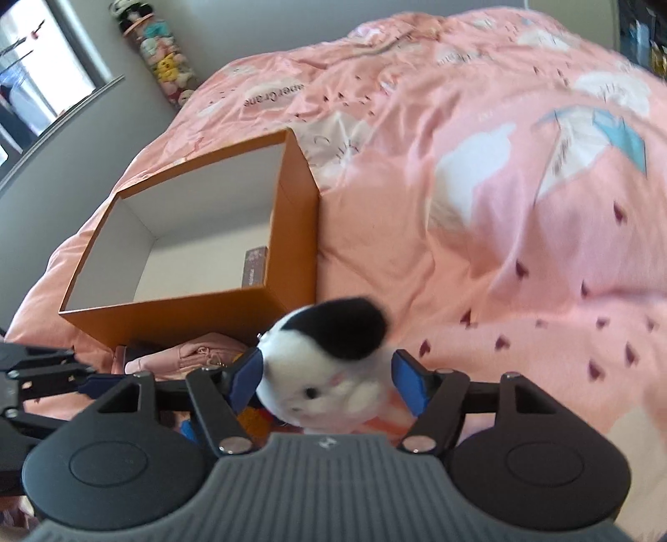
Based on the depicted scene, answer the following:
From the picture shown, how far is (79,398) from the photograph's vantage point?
0.270 m

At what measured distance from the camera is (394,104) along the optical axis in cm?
41.7

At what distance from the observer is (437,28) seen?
2.456 feet

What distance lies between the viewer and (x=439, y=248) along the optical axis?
311 millimetres

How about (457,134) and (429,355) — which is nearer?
(429,355)

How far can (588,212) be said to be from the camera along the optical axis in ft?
0.505

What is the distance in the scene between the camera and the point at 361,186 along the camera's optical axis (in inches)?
15.00

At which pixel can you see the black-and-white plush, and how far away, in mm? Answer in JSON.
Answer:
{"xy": [329, 367], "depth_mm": 121}

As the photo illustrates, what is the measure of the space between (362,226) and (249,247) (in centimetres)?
15.1

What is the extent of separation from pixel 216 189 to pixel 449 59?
24.59 inches

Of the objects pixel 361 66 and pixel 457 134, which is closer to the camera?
pixel 457 134

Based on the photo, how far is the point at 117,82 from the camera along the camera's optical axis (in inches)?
56.04

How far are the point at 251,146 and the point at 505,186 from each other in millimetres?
281

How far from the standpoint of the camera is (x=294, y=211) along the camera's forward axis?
31.0cm

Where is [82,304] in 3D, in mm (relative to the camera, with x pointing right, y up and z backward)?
(-321, -32, -314)

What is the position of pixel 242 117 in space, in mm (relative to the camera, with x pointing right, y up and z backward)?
(-213, 402, -681)

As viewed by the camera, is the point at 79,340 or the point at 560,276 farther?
the point at 79,340

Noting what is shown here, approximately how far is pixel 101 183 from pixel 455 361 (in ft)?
6.518
